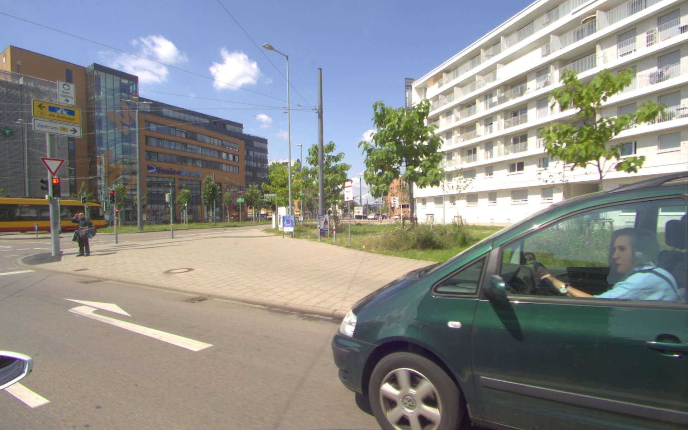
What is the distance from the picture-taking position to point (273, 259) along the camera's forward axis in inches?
445

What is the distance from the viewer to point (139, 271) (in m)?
9.95

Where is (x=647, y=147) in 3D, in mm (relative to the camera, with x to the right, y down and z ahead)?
(22731, -5383, 26392)

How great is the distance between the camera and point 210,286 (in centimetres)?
775

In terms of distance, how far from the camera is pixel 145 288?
7996 mm

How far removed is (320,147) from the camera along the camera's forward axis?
1930cm

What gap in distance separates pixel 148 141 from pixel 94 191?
992 inches

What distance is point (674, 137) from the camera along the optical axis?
2499cm

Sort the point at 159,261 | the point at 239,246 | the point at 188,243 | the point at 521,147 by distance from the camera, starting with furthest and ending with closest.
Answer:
the point at 521,147, the point at 188,243, the point at 239,246, the point at 159,261

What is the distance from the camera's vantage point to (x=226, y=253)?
13063 millimetres

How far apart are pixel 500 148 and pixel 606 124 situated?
3198 centimetres

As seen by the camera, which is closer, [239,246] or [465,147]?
[239,246]

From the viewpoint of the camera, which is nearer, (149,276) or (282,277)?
(282,277)

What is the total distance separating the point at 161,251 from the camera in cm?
1474

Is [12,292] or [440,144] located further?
[440,144]

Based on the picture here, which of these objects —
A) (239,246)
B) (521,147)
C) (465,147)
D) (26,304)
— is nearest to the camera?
(26,304)

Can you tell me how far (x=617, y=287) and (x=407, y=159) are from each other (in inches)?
438

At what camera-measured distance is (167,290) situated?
7.81 metres

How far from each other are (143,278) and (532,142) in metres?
37.1

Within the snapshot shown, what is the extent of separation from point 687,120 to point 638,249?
102ft

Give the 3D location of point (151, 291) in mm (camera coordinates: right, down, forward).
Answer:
(-4230, 1470, 7687)

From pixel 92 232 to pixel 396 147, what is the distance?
1246cm

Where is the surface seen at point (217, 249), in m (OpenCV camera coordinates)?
(-5.24, 1.13, 14.51)
